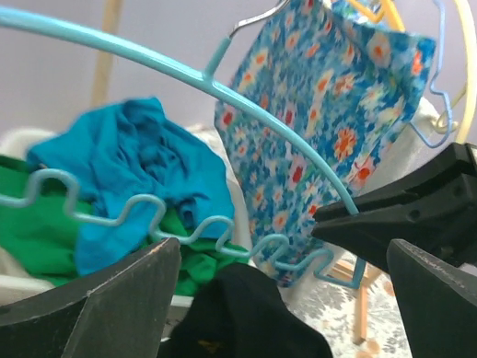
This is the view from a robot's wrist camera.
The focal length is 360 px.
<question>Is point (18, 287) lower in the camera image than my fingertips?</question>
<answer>Yes.</answer>
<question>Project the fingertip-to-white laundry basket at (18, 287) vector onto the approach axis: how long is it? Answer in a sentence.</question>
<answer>The white laundry basket at (18, 287) lies ahead of the gripper tips, along the gripper axis, by 3.2 inches.</answer>
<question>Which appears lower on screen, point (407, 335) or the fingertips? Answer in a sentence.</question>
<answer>Point (407, 335) is lower in the 2D image.</answer>
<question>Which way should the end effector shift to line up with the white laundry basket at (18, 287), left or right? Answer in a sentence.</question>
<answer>Measured against the claw, the white laundry basket at (18, 287) lies left.</answer>
